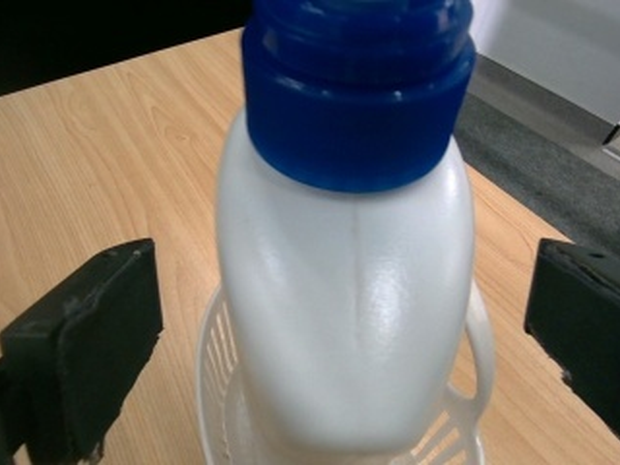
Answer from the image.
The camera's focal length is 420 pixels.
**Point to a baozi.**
There isn't a baozi in this view.

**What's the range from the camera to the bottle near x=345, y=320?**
Roughly 6.4 cm.

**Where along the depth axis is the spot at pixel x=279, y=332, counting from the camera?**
Estimated at 6.5 cm.

